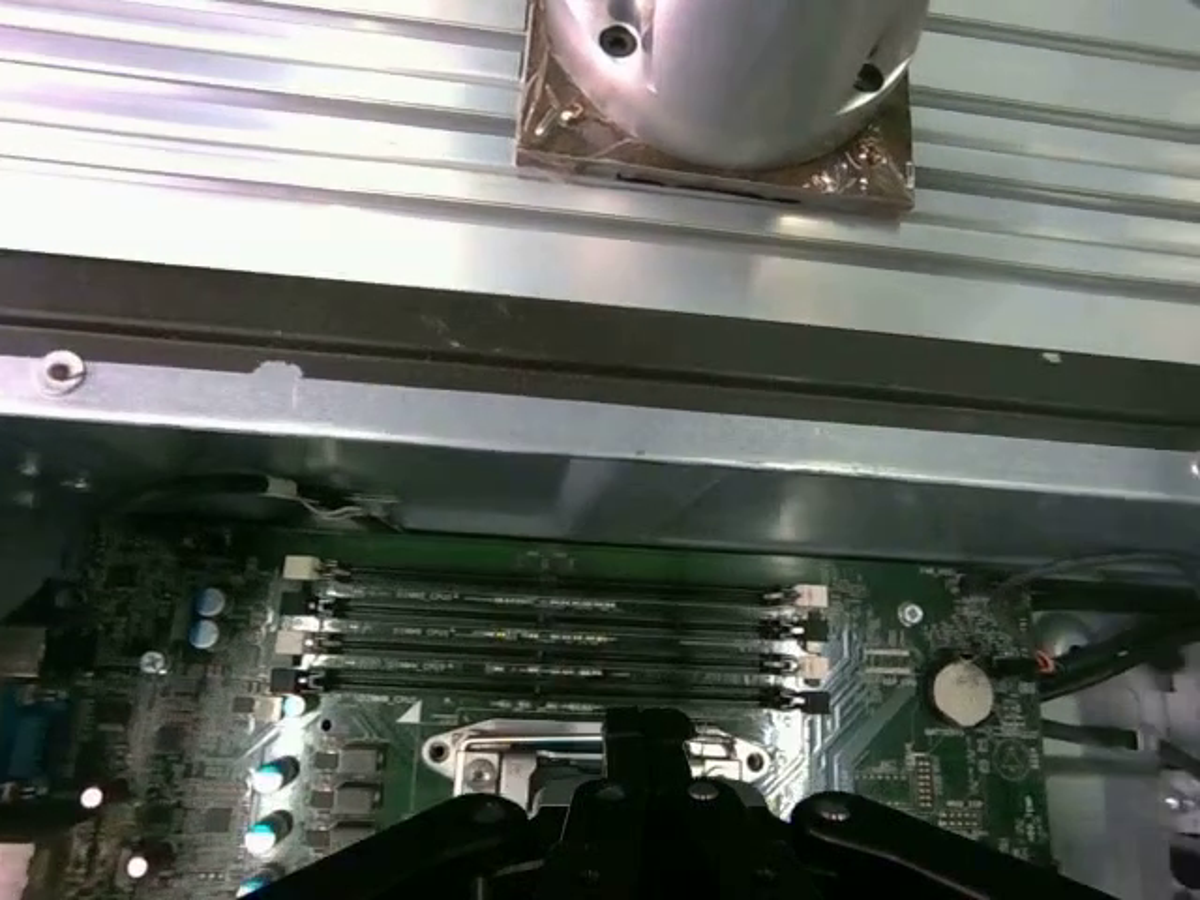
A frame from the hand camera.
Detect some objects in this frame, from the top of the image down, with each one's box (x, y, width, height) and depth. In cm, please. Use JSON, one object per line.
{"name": "silver metal cylinder", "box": [544, 0, 384, 171], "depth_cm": 24.9}
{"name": "black cable", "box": [105, 472, 165, 46], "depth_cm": 17.3}
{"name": "green motherboard", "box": [19, 527, 1031, 373], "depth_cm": 20.9}
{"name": "black cable", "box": [1028, 579, 172, 40], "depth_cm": 26.2}
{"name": "blue capacitor", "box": [195, 587, 32, 30], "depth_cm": 20.8}
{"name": "black cable", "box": [1039, 619, 161, 82], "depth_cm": 24.9}
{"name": "blue capacitor", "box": [188, 619, 31, 32], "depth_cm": 20.5}
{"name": "blue capacitor", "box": [281, 694, 36, 24], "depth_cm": 20.5}
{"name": "black cable", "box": [1042, 720, 98, 30], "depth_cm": 25.3}
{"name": "blue capacitor", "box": [251, 756, 49, 39], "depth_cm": 20.0}
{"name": "blue capacitor", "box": [244, 810, 48, 47], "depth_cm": 19.6}

